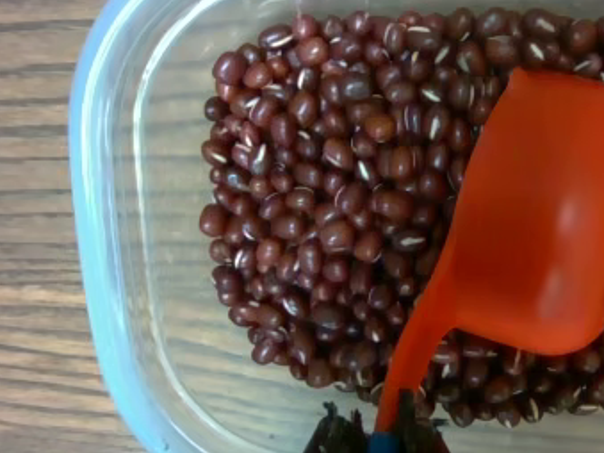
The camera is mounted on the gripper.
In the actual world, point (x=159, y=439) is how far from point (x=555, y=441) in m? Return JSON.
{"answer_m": 0.131}
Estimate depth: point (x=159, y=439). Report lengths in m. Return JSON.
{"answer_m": 0.199}
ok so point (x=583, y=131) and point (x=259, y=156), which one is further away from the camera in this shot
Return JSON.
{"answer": "point (x=259, y=156)"}
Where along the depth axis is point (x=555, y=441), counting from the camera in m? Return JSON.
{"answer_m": 0.180}
